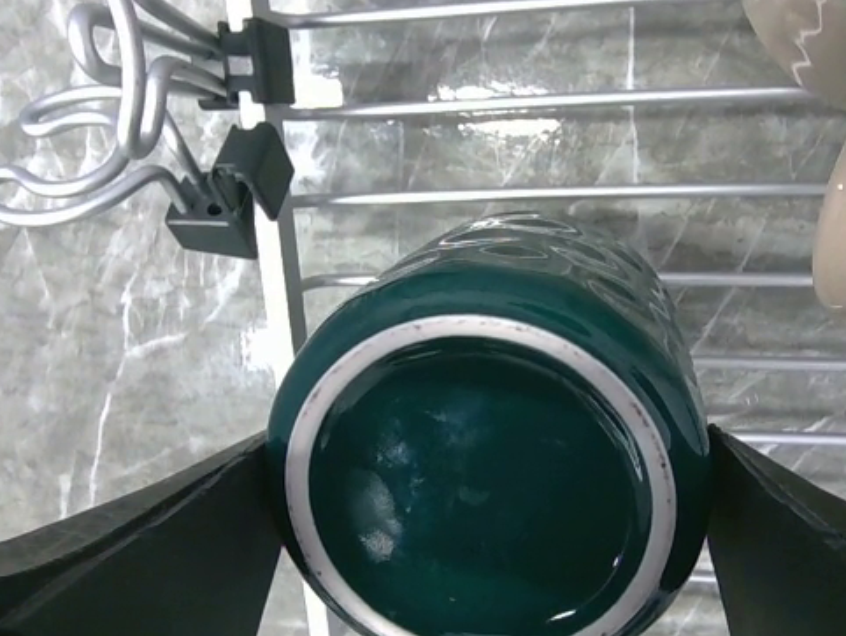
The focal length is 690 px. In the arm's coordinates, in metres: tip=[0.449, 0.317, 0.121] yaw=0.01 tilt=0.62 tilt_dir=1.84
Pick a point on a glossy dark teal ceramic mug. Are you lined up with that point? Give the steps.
Glossy dark teal ceramic mug: at (488, 436)
Where the gripper would land, going straight down: (494, 447)
Gap right in the picture ≈ 0.006 m
Gap up in the picture ≈ 0.015 m
Picture right, in the arm's axes = (cos(yaw), sin(yaw)) = (cos(0.01), sin(0.01)) = (1.000, 0.010)
Picture up, in the arm's axes = (-sin(yaw), cos(yaw)) = (-0.010, 1.000)
Move = gap right × picture right + gap up × picture up = 0.006 × (1.000, 0.010) + 0.015 × (-0.010, 1.000) = (0.006, 0.015) m
Goal = tip + move = (0.449, 0.317) + (0.006, 0.015) = (0.455, 0.332) m
Length of the move = √(0.006² + 0.015²) = 0.016 m
Lined up (within 0.02 m)? 0.016 < 0.02, so yes
